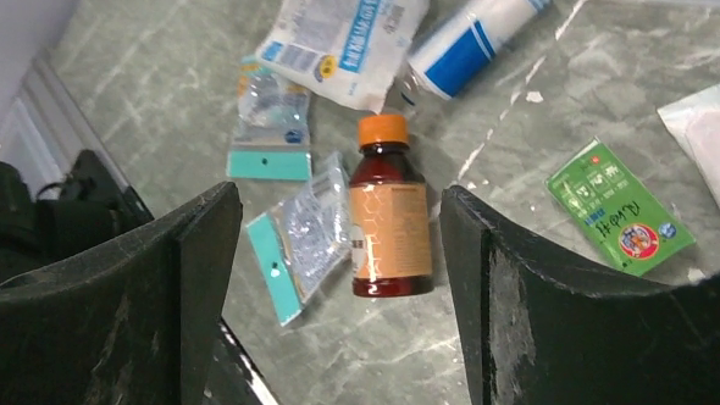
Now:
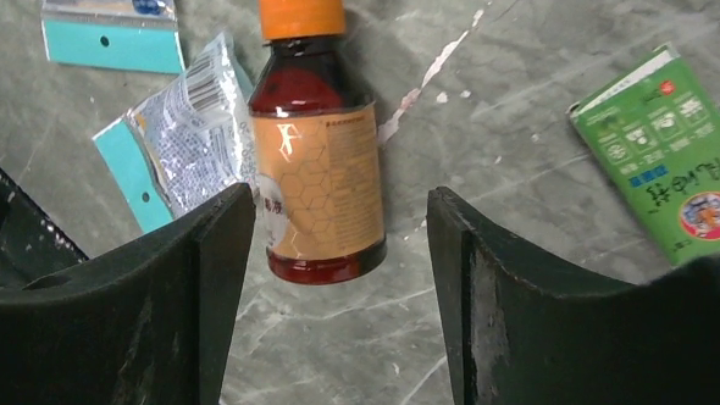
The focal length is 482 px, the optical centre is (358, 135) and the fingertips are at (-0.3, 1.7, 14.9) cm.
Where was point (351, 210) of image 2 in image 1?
[405, 245]
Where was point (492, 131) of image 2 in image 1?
[504, 205]
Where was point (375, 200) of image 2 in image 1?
[424, 246]
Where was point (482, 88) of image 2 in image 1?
[495, 177]
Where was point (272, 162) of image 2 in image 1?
[359, 214]
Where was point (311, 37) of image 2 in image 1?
[386, 142]
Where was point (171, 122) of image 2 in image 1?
[299, 207]
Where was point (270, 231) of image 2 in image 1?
[355, 262]
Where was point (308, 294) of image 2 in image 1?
[381, 341]
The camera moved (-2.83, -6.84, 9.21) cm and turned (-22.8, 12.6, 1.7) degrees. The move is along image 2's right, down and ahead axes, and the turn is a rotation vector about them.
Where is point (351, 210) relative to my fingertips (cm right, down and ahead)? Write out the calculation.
In image 1: (405, 245)
Lens distortion: small
Corrected for the turn = (405, 245) rotated by (22.8, -12.6, -1.7) degrees = (298, 50)
Shift in y = 50 - 210 = -160 px
Pixels from centre = 50 - 135 = -85 px
Depth = (focal length * move down - pixels from centre * move ahead) / shift = (482 * (-6.84) - (-85) * 9.21) / (-160) = (-3296.88 - (-782.85)) / (-160) = -2514.03 / (-160) = 15.7 cm
Right of the camera = (x - centre x) * depth / focal length = (351 - 358) * 15.7 / 482 = -0.2 cm
Down from the camera = (y - centre y) * depth / focal length = (210 - 135) * 15.7 / 482 = 2.4 cm
Offset = (right, down, depth) - fingertips = (-0.2, 2.4, 15.7) - (-0.3, 1.7, 14.9) = (0.1, 0.7, 0.8) cm
Would the fingertips close on that exact spot? maybe
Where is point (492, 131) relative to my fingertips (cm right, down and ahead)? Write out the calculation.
In image 1: (504, 205)
Lens distortion: small
Corrected for the turn = (504, 205) rotated by (22.8, -12.6, -1.7) degrees = (394, 8)
Shift in y = 8 - 131 = -123 px
Pixels from centre = 8 - 135 = -127 px
Depth = (focal length * move down - pixels from centre * move ahead) / shift = (482 * (-6.84) - (-127) * 9.21) / (-123) = (-3296.88 - (-1169.67)) / (-123) = -2127.21 / (-123) = 17.3 cm
Right of the camera = (x - centre x) * depth / focal length = (492 - 358) * 17.3 / 482 = 4.8 cm
Down from the camera = (y - centre y) * depth / focal length = (131 - 135) * 17.3 / 482 = -0.1 cm
Offset = (right, down, depth) - fingertips = (4.8, -0.1, 17.3) - (-0.3, 1.7, 14.9) = (5.1, -1.8, 2.4) cm
Would the fingertips close on that exact spot? no
